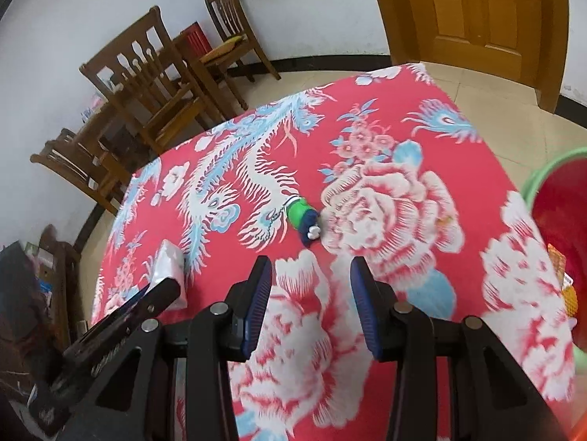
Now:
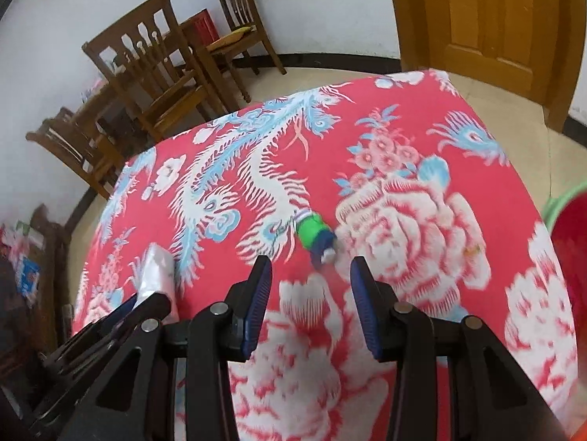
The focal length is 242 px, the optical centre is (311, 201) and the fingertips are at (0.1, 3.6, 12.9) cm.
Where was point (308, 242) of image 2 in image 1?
[296, 222]
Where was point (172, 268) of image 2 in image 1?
[182, 261]
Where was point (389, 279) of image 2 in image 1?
[369, 249]
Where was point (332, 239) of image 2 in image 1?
[315, 217]
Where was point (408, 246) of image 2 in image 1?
[385, 220]
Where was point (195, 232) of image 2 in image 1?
[202, 227]
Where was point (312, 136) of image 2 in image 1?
[300, 134]
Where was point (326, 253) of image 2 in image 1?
[311, 229]
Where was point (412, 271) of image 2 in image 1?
[389, 241]
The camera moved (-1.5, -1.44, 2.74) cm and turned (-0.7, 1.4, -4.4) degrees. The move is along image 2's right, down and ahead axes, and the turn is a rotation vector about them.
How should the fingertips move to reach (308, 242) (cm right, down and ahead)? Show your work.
Same point in image 1: (296, 222)
Lens distortion: small
Without the rotation = (296, 222) rotated by (0.7, -1.4, 4.4) degrees = (289, 218)
Disparity in y = 218 − 242 = -24 px
Pixels from centre = 218 − 201 = 17 px
Depth = (focal length × move down − pixels from centre × move ahead) ÷ disparity = (242 × (-1.44) − 17 × 2.74) ÷ (-24) = (-348.48 − 46.58) ÷ (-24) = -395.06 ÷ (-24) = 16.5 cm
Right of the camera = (x − centre x) × depth ÷ focal length = (308 − 311) × 16.5 ÷ 242 = -0.2 cm
Down from the camera = (y − centre y) × depth ÷ focal length = (242 − 201) × 16.5 ÷ 242 = 2.8 cm
From the fingertips = (right, down, depth) − fingertips = (-0.2, 2.8, 16.5) − (0.1, 3.6, 12.9) = (-0.3, -0.8, 3.6) cm
Between the fingers? no
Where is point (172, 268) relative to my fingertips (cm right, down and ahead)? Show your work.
Same point in image 1: (182, 261)
Lens distortion: too large to triangulate
Depth by eye ≈ 18.9 cm
Right of the camera ≈ -12.8 cm
Down from the camera ≈ 6.2 cm
From the fingertips = (right, down, depth) − fingertips = (-12.8, 6.2, 18.9) − (0.1, 3.6, 12.9) = (-12.9, 2.6, 6.0) cm
Between the fingers? no
